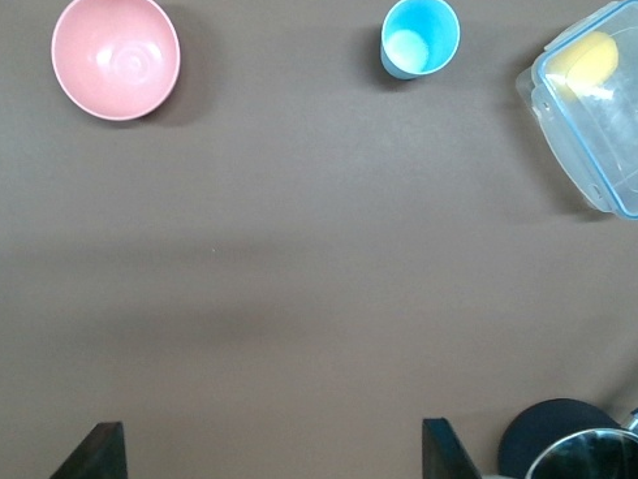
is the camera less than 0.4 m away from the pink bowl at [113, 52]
no
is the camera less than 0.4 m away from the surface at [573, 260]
no
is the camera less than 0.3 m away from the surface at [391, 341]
no
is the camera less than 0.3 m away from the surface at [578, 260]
no
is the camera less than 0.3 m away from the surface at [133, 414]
no
